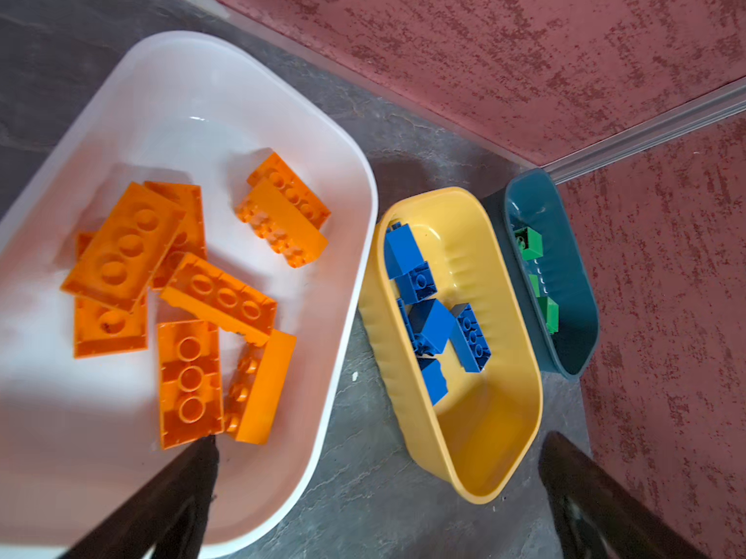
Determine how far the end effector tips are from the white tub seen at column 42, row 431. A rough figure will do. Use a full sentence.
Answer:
The distance from the fingertips to the white tub seen at column 42, row 431 is 7 inches.
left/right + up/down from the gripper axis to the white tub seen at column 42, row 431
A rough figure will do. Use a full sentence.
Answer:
The in-plane displacement from the gripper axis to the white tub seen at column 42, row 431 amounts to 7 inches to the left and 2 inches down.
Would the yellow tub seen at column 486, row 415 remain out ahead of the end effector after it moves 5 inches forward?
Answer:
Yes.
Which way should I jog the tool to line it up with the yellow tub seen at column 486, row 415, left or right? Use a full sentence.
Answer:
Measured against the claw, the yellow tub seen at column 486, row 415 lies right.
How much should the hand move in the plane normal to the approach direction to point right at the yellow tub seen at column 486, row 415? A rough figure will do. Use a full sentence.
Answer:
To center the yellow tub seen at column 486, row 415 on the tool axis, the gripper moves 5 inches to the right and 8 inches down.
